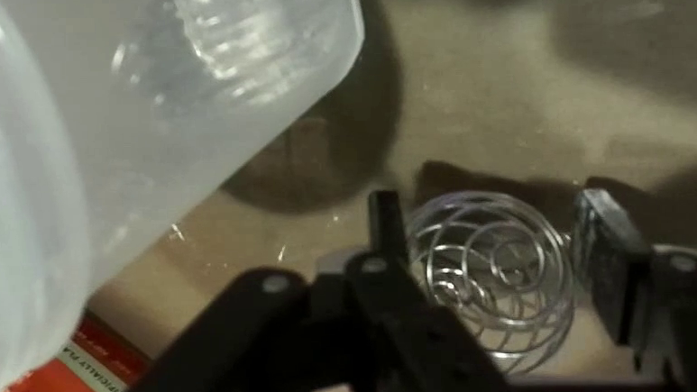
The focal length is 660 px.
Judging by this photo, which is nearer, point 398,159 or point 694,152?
point 694,152

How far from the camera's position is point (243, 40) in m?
0.136

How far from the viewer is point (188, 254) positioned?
27.0 centimetres

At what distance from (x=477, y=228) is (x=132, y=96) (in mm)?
122

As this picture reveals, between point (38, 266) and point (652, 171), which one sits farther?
point (652, 171)

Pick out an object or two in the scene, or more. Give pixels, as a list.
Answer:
- wire ball [490,277]

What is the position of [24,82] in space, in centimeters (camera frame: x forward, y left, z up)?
(8.6, 4.1, 1.5)

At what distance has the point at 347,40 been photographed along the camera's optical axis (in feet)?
0.599

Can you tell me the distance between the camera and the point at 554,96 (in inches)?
6.76

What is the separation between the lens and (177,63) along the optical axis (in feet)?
0.382

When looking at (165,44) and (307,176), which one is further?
(307,176)

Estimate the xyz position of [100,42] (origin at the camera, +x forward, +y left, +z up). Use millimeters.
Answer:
(100, 37, 23)

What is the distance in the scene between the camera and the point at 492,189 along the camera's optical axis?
7.59 inches

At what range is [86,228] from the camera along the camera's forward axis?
0.096 m

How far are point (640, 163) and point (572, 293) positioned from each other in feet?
0.154

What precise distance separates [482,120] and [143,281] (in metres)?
0.177

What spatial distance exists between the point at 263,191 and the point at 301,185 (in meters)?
0.017

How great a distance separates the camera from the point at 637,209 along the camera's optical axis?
17.5cm
